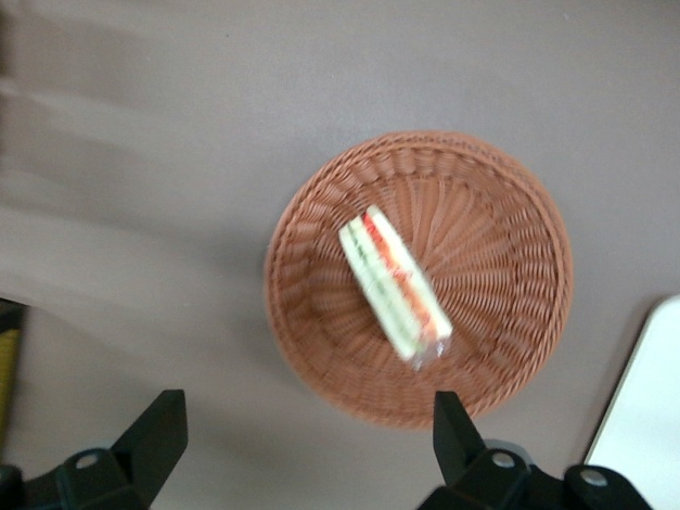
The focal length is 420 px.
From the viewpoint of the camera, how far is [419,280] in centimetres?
35.8

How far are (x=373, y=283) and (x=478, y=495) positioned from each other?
286 millimetres

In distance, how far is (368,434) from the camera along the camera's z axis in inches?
19.12

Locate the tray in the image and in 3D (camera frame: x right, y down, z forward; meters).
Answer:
[646,419], at (0.353, 0.189, 0.474)

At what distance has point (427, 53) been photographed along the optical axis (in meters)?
0.42

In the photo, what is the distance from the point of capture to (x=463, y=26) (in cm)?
41.3

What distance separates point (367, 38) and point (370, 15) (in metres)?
0.02

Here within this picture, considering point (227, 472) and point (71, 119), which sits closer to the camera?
point (71, 119)

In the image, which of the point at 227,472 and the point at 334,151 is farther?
the point at 227,472

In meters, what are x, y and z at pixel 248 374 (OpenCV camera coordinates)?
(-0.103, 0.136, 0.476)

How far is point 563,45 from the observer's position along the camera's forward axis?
414 millimetres

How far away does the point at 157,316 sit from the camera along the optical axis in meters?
0.47

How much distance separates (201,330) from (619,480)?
43.5cm

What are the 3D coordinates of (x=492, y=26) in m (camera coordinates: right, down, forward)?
(0.150, -0.224, 0.412)

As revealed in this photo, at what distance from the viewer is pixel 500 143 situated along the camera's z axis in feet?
1.41

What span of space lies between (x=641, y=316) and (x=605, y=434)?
0.472 feet

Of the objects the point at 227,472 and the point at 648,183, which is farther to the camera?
the point at 227,472

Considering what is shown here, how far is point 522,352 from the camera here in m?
0.42
